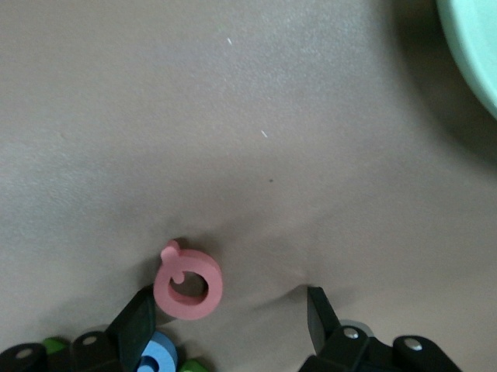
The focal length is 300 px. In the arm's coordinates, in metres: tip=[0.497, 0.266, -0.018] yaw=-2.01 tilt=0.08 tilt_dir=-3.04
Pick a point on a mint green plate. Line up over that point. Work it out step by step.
Mint green plate: pixel (468, 19)
Going straight down, the gripper lands at: (230, 296)
Error right in the image ≈ 0.089 m
Error up in the image ≈ 0.128 m
Image right, in the arm's axes = (cos(yaw), sin(yaw)) = (cos(-2.01), sin(-2.01)) = (-0.425, -0.905)
Image up, in the arm's axes = (-sin(yaw), cos(yaw)) = (0.905, -0.425)
Move = error right * image right + error up * image up = 0.089 * (-0.425, -0.905) + 0.128 * (0.905, -0.425) = (0.078, -0.135) m
Goal = tip + move = (0.497, 0.266) + (0.078, -0.135) = (0.575, 0.131) m
Length of the move = sqrt(0.078^2 + (-0.135)^2) = 0.156 m
Lined up before the move (within 0.02 m)? 0.156 >= 0.02, so no
